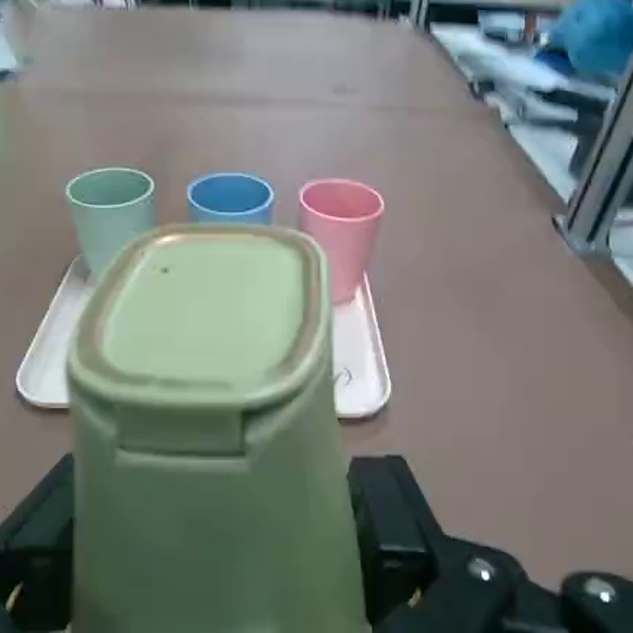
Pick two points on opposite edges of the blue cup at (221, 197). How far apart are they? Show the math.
True span ≈ 7.9 cm
Endpoints: (187, 197), (272, 199)
Span in the image = √((272 - 187)² + (199 - 197)²) = 85 px
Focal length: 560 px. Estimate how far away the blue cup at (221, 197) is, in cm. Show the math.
Distance = focal length × true span / span in the image = 560 × 7.9 / 85 = 52.0 cm
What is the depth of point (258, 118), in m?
0.951
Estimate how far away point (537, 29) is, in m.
1.519
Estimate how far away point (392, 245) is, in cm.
65.3
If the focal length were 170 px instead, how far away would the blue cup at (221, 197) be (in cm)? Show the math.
Distance = focal length × true span / span in the image = 170 × 7.9 / 85 = 15.8 cm
